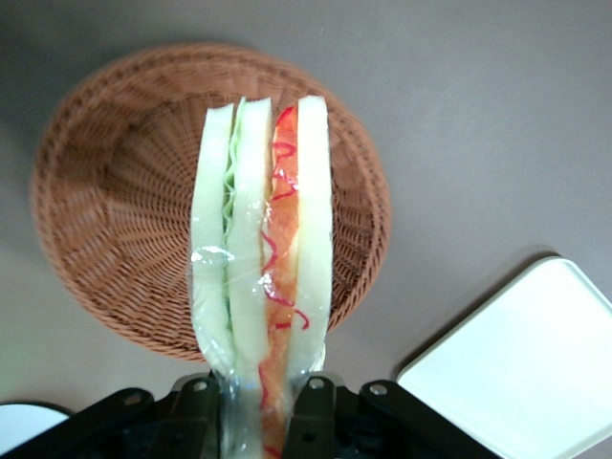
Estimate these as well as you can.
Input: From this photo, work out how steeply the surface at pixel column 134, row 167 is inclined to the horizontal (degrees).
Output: 2°.
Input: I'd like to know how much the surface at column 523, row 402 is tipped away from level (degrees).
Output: 0°.
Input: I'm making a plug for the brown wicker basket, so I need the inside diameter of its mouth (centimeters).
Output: 26.4 centimetres.
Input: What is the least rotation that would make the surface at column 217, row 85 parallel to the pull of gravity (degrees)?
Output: 34°.
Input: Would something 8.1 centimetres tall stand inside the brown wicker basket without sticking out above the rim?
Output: No.
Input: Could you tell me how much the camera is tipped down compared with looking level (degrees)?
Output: 64°.
